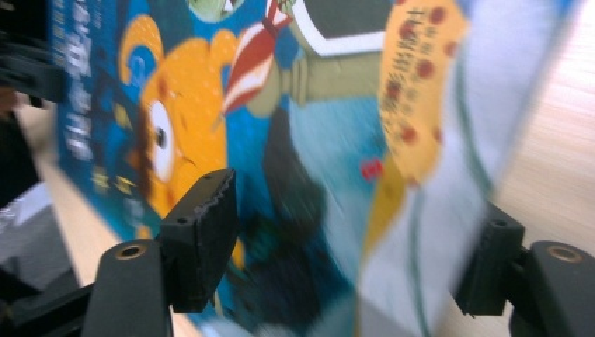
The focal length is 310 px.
hey which is further back, the spot at x=48, y=159 or the spot at x=73, y=100
the spot at x=48, y=159
Depth to the blurred cover at pixel x=281, y=106, please. (Unit: millimeters)
109 mm
